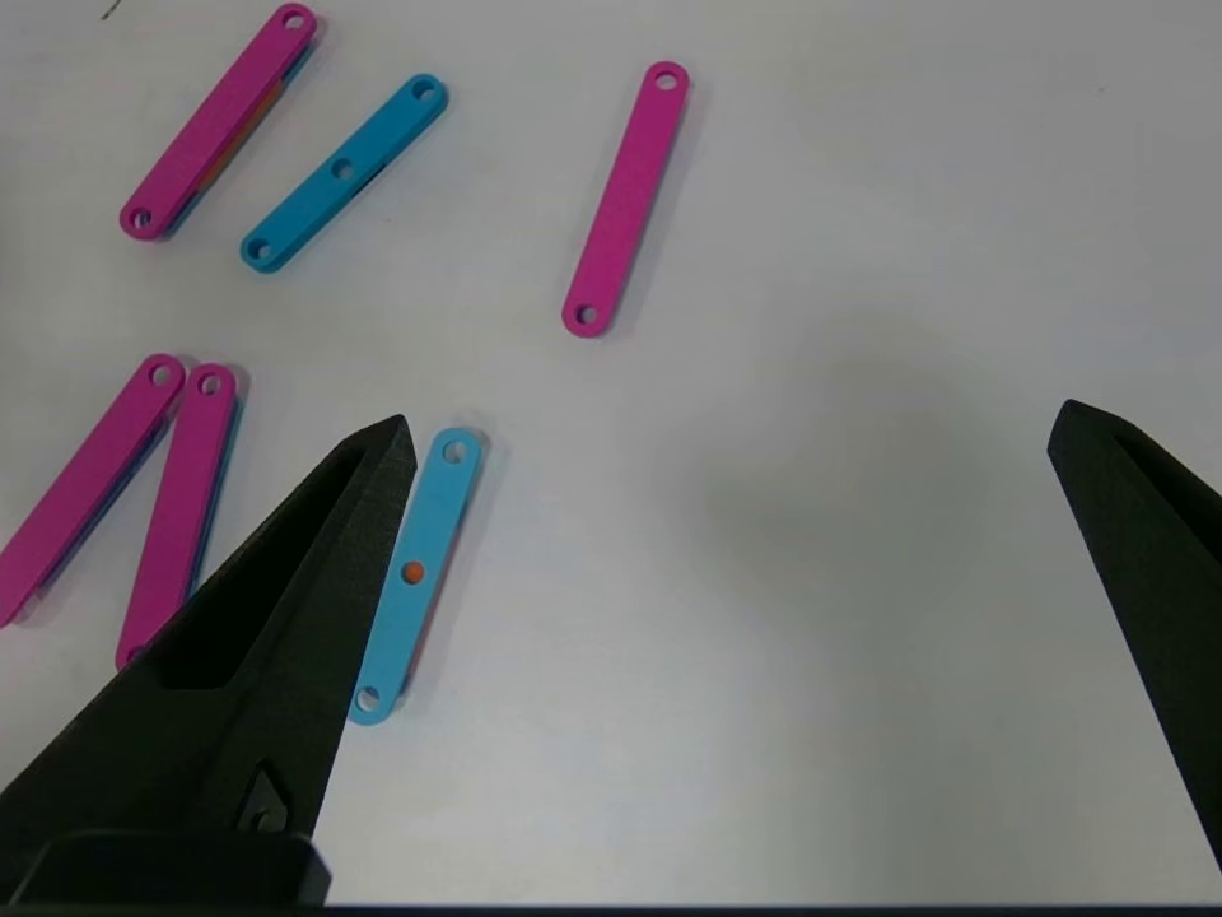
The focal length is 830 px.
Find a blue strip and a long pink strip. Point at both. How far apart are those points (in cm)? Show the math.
Blue strip: pixel (416, 103), depth ≈ 36.7 cm
Long pink strip: pixel (190, 475), depth ≈ 33.5 cm
Offset in the image plane ≈ 18.4 cm
Depth offset = 36.7 - 33.5 = 3.2 cm
Straight-line distance = √(offset in the image plane² + depth offset²) = √(18.4² + 3.2²) = 18.7 cm
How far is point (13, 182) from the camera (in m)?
0.376
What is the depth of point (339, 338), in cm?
35.6
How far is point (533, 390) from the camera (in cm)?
34.9
